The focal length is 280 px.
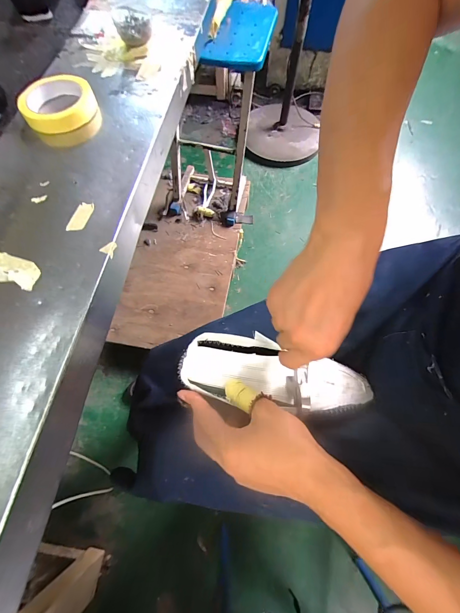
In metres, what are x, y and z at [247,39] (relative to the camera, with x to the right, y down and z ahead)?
(0.042, -0.633, 0.659)

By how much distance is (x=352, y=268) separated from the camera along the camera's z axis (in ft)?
0.753

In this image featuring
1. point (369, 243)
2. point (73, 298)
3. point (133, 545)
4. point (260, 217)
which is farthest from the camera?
point (260, 217)

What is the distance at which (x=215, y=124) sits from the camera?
1565mm

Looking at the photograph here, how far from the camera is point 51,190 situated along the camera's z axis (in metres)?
0.363

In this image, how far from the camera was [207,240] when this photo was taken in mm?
1071

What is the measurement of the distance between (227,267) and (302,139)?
0.893m

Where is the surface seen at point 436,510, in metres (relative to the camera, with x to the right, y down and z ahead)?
(0.219, 0.216, 0.294)

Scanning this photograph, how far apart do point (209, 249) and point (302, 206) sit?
1.741ft

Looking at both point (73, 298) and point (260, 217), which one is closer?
point (73, 298)

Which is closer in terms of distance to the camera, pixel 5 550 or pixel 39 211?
pixel 5 550

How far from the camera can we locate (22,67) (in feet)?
1.829

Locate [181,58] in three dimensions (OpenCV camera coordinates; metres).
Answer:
(-0.088, -0.450, 0.504)

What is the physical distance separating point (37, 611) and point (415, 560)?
70.8cm

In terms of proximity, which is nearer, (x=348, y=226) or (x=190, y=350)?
(x=348, y=226)

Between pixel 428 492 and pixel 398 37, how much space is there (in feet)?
1.401

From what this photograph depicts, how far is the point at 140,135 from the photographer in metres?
0.407

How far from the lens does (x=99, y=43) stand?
520mm

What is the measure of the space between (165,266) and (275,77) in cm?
143.0

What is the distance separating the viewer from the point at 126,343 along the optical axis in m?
0.921

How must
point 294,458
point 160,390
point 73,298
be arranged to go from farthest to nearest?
point 160,390
point 73,298
point 294,458

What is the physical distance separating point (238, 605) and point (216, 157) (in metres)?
1.666

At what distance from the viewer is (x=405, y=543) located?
0.680 ft
